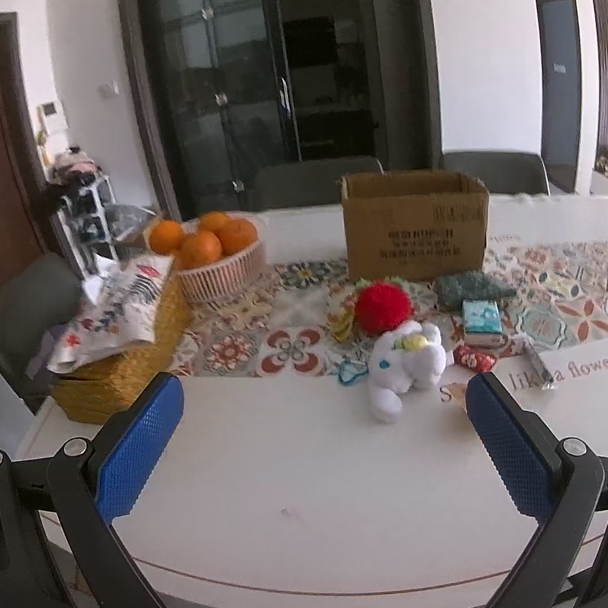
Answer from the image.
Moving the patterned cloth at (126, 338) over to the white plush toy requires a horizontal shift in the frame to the right.
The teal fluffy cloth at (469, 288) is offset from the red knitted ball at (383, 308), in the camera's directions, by 14.5 cm to the right, 2.3 cm up and 5.1 cm forward.
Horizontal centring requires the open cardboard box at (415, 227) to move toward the left.
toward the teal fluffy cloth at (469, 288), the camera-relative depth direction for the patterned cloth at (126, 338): farther
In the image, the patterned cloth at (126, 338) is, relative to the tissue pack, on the left.
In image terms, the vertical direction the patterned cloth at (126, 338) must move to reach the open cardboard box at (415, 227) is up.
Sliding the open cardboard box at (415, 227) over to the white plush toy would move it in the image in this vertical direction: down.
